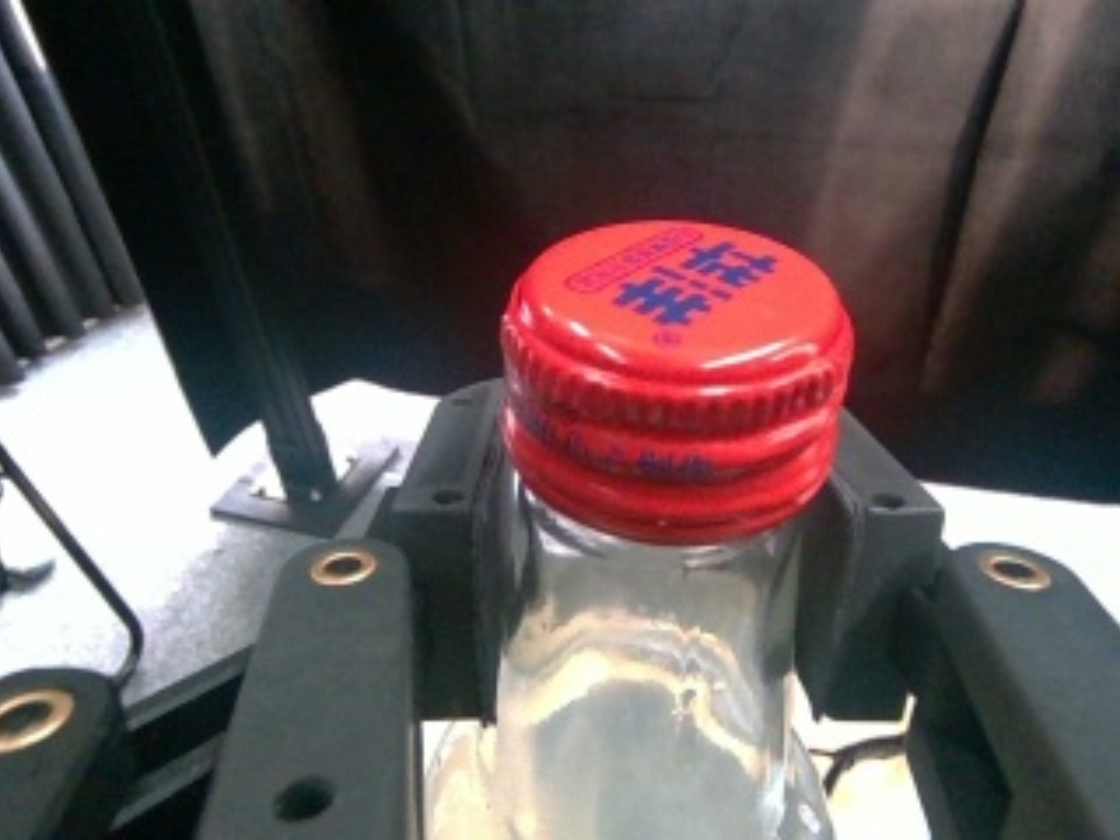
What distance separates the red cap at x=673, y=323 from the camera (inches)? 2.9 inches
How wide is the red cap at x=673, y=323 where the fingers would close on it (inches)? 1.3 inches
